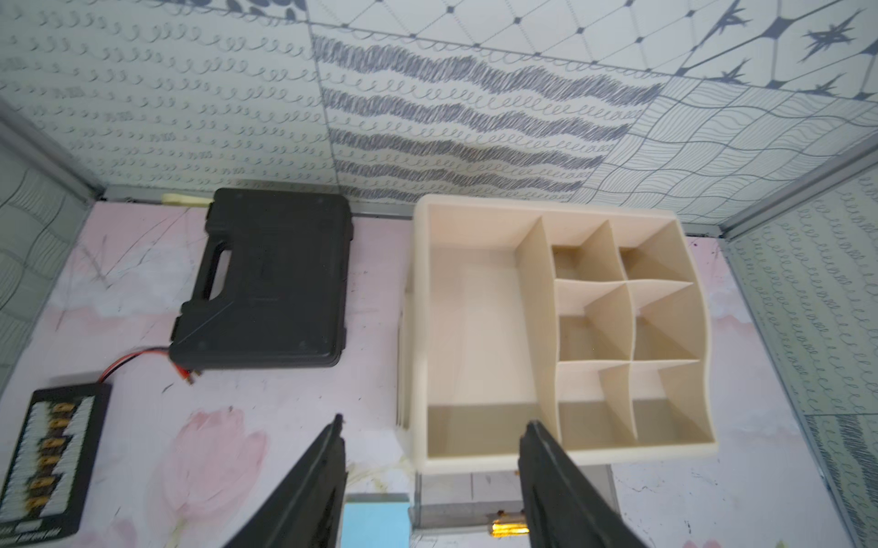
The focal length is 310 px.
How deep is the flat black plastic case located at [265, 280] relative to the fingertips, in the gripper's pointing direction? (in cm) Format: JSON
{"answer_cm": 28.1}
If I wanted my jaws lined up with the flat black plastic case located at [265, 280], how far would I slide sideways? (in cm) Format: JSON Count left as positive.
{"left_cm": 21.3}
